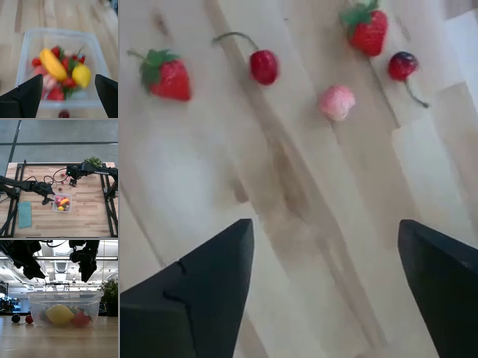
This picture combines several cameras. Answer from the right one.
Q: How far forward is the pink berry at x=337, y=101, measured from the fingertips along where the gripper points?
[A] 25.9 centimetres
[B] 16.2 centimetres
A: B
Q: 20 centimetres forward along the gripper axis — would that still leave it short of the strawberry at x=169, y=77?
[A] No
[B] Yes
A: A
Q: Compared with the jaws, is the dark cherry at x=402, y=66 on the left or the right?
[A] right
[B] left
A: A
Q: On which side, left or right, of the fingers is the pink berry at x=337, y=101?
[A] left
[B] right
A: B
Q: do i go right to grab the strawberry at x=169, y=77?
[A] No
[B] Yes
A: A
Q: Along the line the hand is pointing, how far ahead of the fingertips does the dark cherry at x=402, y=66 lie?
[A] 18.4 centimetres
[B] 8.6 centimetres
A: A
